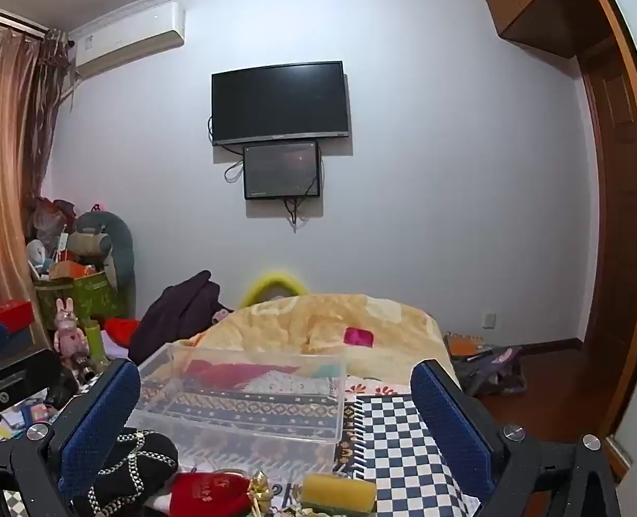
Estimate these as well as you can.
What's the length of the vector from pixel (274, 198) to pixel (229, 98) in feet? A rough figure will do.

2

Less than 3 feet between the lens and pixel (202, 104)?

No

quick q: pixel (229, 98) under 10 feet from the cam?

Yes

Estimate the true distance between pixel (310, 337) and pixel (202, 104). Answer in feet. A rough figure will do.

5

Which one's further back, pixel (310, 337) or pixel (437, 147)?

pixel (437, 147)

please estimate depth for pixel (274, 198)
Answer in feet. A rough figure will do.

5

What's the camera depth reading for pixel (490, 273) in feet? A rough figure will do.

6

